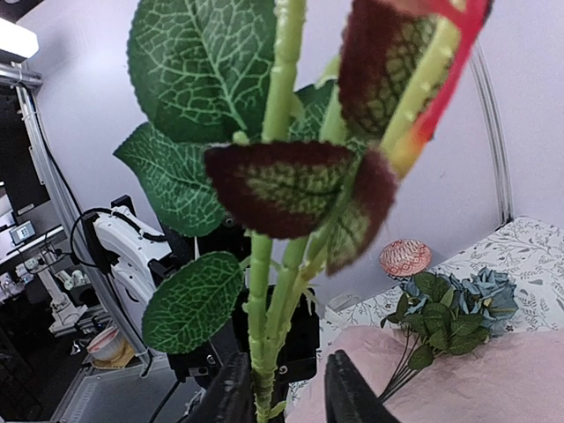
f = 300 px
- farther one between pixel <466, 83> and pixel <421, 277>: Pixel <466, 83>
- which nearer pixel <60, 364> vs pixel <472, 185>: Pixel <472, 185>
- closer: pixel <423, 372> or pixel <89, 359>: Pixel <423, 372>
